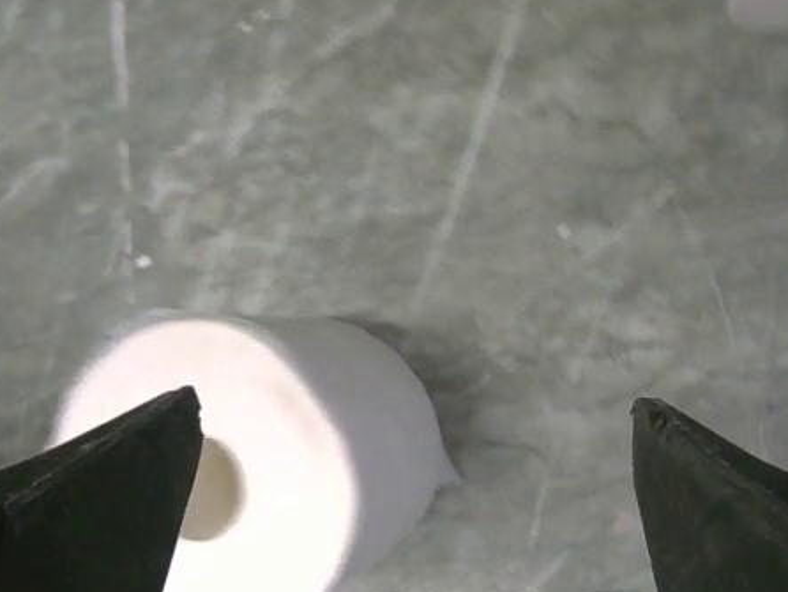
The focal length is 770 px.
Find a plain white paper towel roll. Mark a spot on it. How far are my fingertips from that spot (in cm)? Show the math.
Where the fingertips would meet: pixel (409, 411), depth ≈ 14.9 cm
Plain white paper towel roll: pixel (324, 469), depth ≈ 23.6 cm
Forward = object depth − fingertip depth = 23.6 − 14.9 = 8.7 cm
Right of the fingertips ≈ -3.0 cm
Down from the fingertips ≈ 2.9 cm
Straight-line distance = √(forward² + right² + down²) = √(8.7² + (-3.0)² + 2.9²) = 9.6 cm
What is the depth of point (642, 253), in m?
0.310
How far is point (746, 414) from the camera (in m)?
0.299
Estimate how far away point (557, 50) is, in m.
0.321
